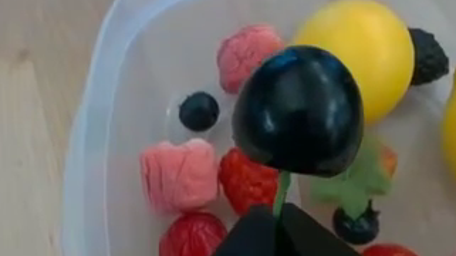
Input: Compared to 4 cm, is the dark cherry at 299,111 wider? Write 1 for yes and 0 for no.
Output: 0
